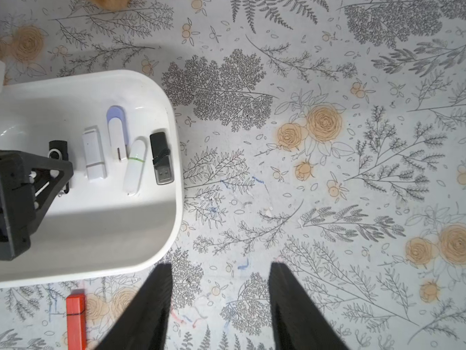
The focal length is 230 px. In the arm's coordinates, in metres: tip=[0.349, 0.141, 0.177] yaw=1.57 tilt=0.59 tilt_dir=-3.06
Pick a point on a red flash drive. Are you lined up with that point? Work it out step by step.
Red flash drive: pixel (76, 320)
Going straight down, the gripper lands at: (229, 213)
Gap right in the picture ≈ -0.164 m
Gap up in the picture ≈ -0.109 m
Picture right, in the arm's axes = (cos(yaw), sin(yaw)) = (cos(1.57), sin(1.57)) = (0.001, 1.000)
Picture up, in the arm's axes = (-sin(yaw), cos(yaw)) = (-1.000, 0.001)
Move = gap right * picture right + gap up * picture up = -0.164 * (0.001, 1.000) + (-0.109) * (-1.000, 0.001) = (0.109, -0.164) m
Target = tip + move = (0.349, 0.141) + (0.109, -0.164) = (0.458, -0.023) m
Length of the move = sqrt(0.109^2 + (-0.164)^2) = 0.197 m
Lined up (within 0.02 m)? 0.197 >= 0.02, so no
